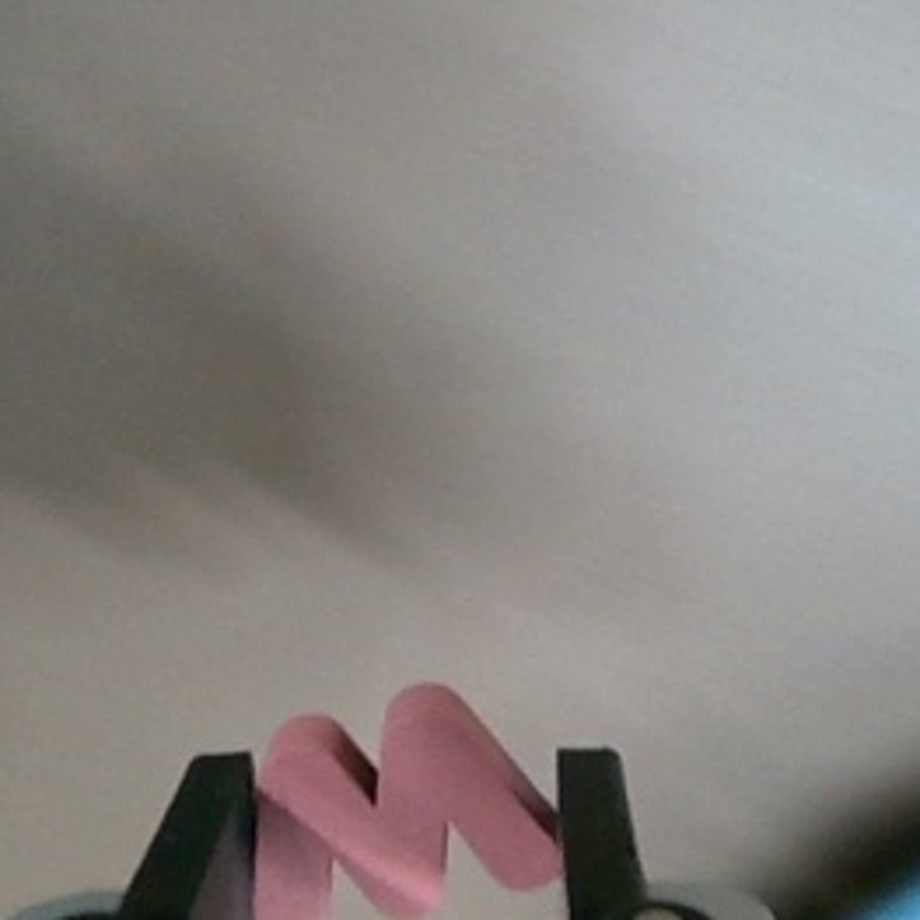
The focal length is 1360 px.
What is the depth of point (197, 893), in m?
0.128
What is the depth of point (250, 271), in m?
0.228
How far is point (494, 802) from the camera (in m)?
0.142
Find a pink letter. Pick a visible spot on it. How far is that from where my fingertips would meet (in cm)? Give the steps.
Where the fingertips would meet: pixel (404, 816), depth ≈ 16.4 cm
Pink letter: pixel (407, 802), depth ≈ 13.8 cm
Ahead = object depth - fingertip depth = 13.8 - 16.4 = -2.6 cm
Right of the fingertips ≈ 0.2 cm
Down from the fingertips ≈ -1.1 cm
Straight-line distance = √(ahead² + right² + down²) = √((-2.6)² + 0.2² + (-1.1)²) = 2.8 cm
